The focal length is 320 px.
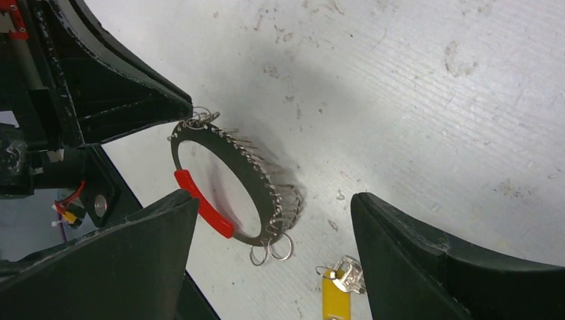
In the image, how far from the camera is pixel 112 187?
41.8 cm

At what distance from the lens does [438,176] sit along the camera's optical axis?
0.710ft

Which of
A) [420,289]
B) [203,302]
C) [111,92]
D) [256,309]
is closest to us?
[420,289]

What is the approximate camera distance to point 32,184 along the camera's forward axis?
15.57 inches

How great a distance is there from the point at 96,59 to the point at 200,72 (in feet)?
0.56

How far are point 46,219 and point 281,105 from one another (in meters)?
0.49

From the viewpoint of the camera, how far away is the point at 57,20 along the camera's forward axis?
0.16 metres

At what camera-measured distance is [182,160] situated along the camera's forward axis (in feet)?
1.17

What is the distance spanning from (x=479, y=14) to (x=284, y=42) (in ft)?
0.49

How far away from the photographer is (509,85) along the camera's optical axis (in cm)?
19.6

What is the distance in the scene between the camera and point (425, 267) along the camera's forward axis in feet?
0.25

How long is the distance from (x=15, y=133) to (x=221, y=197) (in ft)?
0.88

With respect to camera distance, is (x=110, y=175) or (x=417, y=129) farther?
(x=110, y=175)

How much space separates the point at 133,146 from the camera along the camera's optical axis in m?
0.41

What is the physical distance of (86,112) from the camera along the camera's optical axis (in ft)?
0.67

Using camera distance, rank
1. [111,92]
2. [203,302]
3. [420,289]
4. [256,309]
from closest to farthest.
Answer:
[420,289]
[111,92]
[256,309]
[203,302]

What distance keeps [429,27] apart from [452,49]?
0.076 ft

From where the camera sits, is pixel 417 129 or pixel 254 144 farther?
pixel 254 144

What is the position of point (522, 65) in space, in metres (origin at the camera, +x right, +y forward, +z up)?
(0.144, 0.193, 0.057)

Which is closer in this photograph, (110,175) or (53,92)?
(53,92)

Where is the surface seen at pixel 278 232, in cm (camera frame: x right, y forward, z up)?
(-0.3, 27.8, -6.2)

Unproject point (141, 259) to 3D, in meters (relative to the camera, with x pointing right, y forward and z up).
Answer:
(-0.040, 0.091, -0.028)

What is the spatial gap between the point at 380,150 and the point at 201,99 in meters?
0.20
